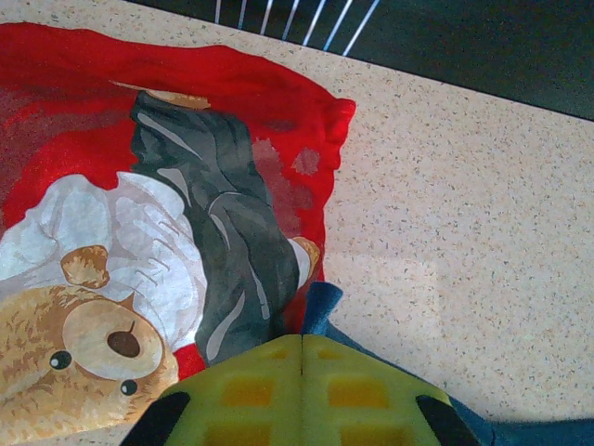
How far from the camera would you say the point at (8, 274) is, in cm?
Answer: 18.7 cm
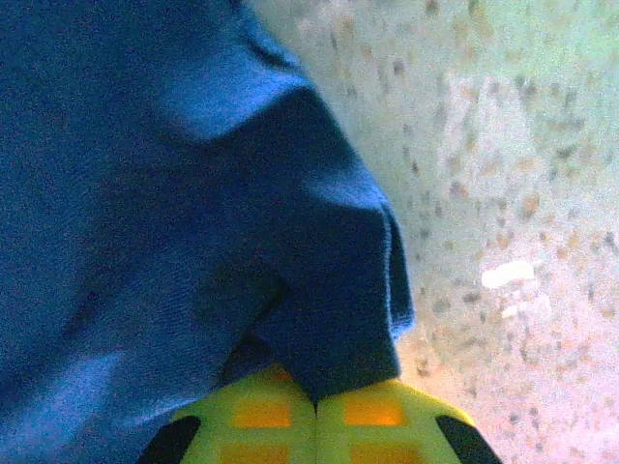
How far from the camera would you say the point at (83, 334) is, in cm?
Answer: 9.1 cm
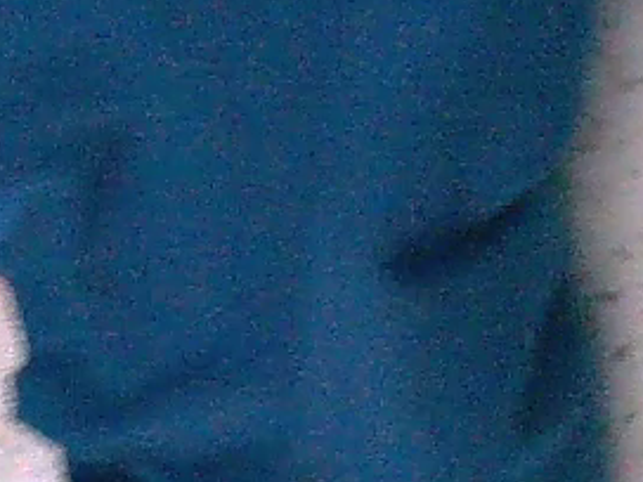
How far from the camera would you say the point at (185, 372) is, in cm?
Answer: 24.1 cm
